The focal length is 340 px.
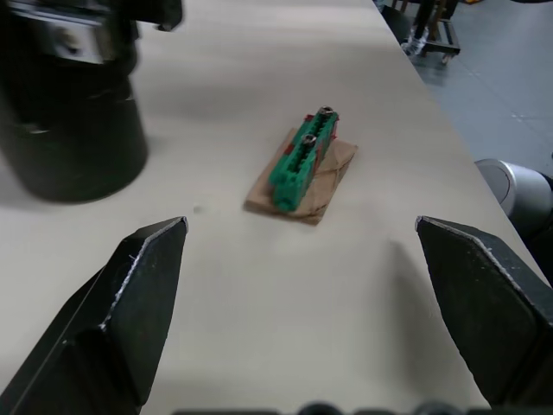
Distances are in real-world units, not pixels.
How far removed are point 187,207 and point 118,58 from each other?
0.05m

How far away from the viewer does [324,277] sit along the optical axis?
0.11 meters

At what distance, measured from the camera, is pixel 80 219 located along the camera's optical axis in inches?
4.51

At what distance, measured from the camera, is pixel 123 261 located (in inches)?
2.65

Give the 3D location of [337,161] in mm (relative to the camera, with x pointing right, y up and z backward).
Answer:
(25, 17, -137)

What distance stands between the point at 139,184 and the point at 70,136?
0.104 ft

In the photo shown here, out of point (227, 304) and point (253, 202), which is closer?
point (227, 304)

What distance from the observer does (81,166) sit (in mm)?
108

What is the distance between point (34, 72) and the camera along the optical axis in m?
0.08

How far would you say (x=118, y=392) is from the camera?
2.48 inches

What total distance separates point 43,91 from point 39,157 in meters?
0.02

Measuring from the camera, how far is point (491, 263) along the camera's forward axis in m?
0.07

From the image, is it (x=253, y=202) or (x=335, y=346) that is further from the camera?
(x=253, y=202)

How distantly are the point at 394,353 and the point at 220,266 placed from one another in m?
0.06

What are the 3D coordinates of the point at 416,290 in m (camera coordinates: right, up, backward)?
(0.043, -0.027, -0.104)

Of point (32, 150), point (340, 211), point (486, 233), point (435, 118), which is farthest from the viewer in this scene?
point (435, 118)

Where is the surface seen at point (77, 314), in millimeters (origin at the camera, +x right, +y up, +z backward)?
(-34, -19, -58)

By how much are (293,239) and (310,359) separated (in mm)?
39

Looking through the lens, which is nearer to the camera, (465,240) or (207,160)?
(465,240)

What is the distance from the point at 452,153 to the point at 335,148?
0.182ft

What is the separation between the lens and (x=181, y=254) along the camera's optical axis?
9.9cm

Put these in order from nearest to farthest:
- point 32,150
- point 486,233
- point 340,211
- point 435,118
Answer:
1. point 486,233
2. point 32,150
3. point 340,211
4. point 435,118

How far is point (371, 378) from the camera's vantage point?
86 mm
